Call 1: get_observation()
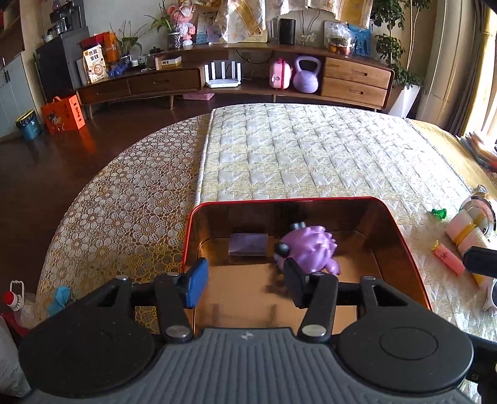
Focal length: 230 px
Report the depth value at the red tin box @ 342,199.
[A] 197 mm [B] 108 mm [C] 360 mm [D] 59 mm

[A]

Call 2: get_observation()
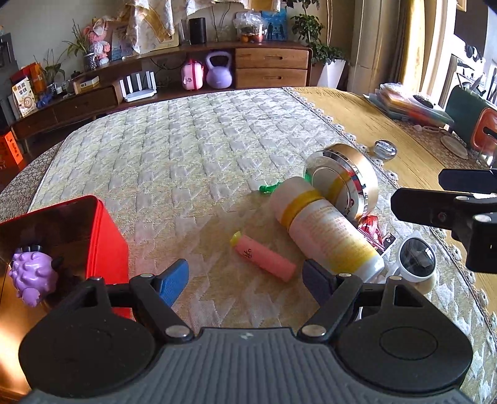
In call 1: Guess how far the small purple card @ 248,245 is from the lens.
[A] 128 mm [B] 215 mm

[B]

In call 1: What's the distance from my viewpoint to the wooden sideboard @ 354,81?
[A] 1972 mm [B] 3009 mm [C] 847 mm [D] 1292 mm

[D]

